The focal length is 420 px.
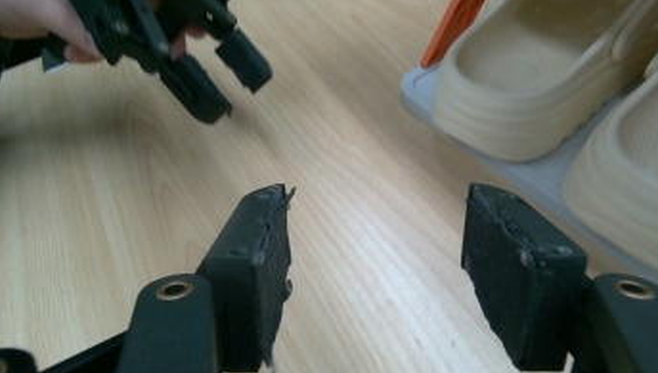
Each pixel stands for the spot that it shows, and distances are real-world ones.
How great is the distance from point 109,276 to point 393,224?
0.178 m

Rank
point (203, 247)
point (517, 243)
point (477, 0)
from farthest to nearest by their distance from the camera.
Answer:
point (477, 0) → point (203, 247) → point (517, 243)

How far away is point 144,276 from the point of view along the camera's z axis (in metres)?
0.256

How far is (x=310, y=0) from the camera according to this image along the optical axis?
442mm

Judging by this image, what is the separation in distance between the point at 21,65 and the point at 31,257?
10.32 inches

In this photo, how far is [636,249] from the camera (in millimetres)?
190

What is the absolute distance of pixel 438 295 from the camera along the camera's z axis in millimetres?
221

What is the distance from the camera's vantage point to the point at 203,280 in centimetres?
7.1

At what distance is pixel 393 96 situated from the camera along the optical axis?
12.92 inches

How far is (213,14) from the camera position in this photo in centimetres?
27.5

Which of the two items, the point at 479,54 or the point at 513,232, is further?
the point at 479,54

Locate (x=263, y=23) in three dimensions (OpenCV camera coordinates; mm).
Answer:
(-66, -164, 425)

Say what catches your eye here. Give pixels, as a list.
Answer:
- beige slippers [551, 71]

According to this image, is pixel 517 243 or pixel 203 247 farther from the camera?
pixel 203 247

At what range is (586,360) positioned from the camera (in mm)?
66

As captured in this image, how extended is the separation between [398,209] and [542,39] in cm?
14.4

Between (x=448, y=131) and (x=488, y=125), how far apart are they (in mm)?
28

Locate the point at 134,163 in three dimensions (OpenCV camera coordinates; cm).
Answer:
(-14.7, -1.7, 32.1)
